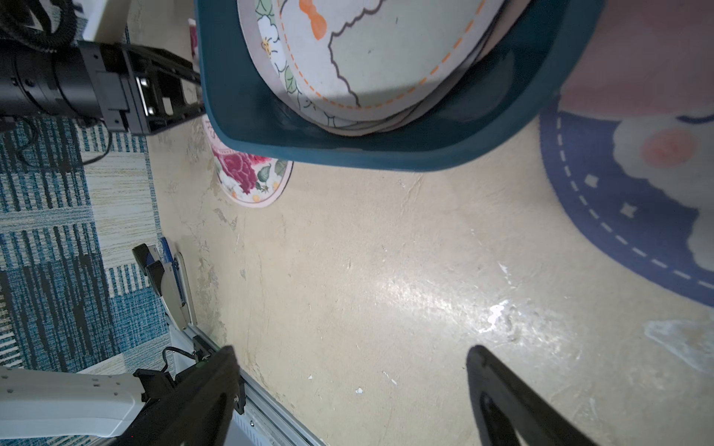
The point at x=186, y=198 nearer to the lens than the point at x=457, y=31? No
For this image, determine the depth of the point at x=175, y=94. 246 millimeters
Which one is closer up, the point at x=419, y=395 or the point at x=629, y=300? The point at x=629, y=300
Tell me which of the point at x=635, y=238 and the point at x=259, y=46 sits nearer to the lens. The point at x=635, y=238
